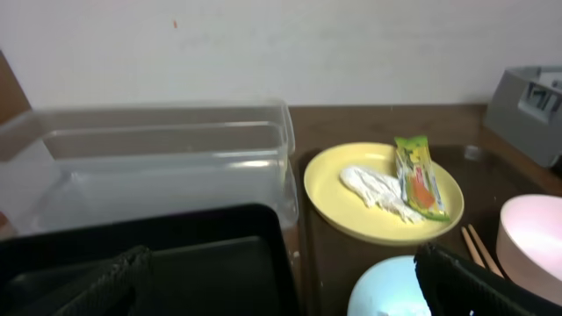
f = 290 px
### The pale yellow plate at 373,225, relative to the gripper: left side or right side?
Right, judging by the image.

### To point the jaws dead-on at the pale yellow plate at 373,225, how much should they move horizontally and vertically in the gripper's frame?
In the tool frame, pointing the fingers straight at the pale yellow plate at 373,225 calls for a shift of 10.0 centimeters right and 13.3 centimeters down.

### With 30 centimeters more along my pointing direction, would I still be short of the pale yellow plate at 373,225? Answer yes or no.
No

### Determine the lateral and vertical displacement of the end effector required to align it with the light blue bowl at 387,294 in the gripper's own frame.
The alignment correction needed for the light blue bowl at 387,294 in gripper coordinates is 8.5 centimeters right and 12.8 centimeters down.

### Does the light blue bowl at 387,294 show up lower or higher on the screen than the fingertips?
The light blue bowl at 387,294 is lower in the photo.

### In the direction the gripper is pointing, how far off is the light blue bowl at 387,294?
I'd say 8.7 centimeters.

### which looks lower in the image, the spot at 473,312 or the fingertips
In the image, the spot at 473,312 appears lower than the fingertips.

